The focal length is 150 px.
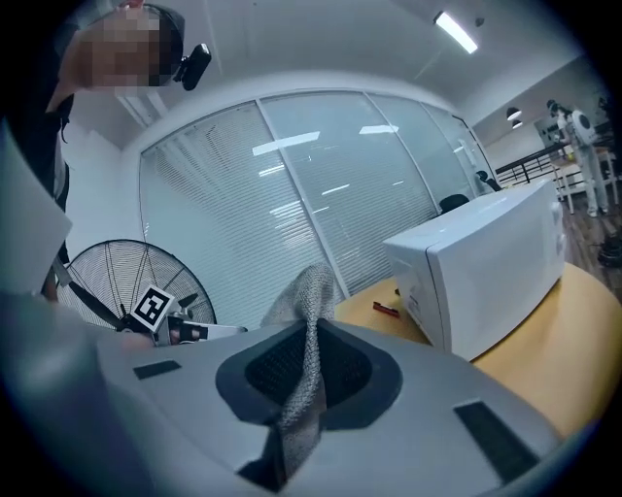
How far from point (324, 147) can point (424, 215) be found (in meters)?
0.96

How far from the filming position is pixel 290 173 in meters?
0.87

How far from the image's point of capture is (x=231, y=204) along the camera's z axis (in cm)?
79.8

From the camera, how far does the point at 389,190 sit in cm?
98.2

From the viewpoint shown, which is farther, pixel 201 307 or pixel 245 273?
pixel 245 273

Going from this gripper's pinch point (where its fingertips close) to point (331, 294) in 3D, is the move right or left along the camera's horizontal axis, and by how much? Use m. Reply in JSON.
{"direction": "right", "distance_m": 0.024}

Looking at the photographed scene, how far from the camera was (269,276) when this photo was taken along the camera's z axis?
2.623ft

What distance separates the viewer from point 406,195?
1008 millimetres

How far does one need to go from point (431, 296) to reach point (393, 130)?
1.58 m

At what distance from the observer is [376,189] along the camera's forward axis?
37.94 inches

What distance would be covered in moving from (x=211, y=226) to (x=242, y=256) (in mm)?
268

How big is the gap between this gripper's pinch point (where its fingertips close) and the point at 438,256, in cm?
18.5

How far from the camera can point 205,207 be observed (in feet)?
2.52

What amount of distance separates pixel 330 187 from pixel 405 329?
85.0cm

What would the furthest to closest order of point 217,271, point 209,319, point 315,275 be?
point 217,271 > point 209,319 > point 315,275

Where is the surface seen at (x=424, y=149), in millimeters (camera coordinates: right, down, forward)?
(1148, -1010, 1115)

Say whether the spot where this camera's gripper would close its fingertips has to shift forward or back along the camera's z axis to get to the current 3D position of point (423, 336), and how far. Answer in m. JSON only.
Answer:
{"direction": "forward", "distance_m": 0.182}

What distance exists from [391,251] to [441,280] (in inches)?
7.92

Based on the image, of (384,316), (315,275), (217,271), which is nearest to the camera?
(315,275)

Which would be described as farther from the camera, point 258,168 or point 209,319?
point 258,168

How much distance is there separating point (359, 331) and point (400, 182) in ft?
4.20

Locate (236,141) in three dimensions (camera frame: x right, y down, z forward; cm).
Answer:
(-52.9, -74.9, 83.4)

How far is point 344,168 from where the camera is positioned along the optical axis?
93.7cm

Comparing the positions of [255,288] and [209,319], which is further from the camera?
[255,288]

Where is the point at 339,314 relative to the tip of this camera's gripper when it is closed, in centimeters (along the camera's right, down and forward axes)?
(13.2, 25.3, 51.7)

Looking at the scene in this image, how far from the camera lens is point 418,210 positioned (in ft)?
3.33

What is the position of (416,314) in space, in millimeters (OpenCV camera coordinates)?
(264, 171, 306)
